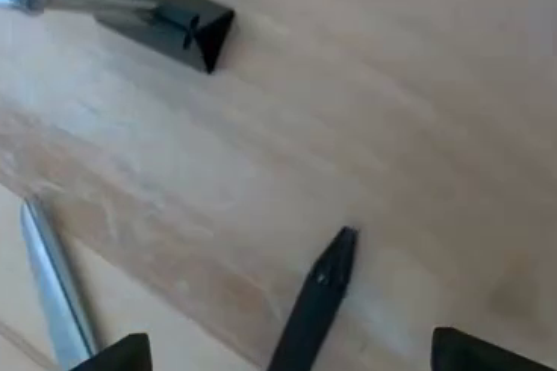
Question: How far does the slim dark pen at pixel (323,291) sit to either side of the jaws?
Answer: 0.3 in to the right.

Question: According to the camera on the gripper, do we move up or down to point at the slim dark pen at pixel (323,291)?
Answer: Up.

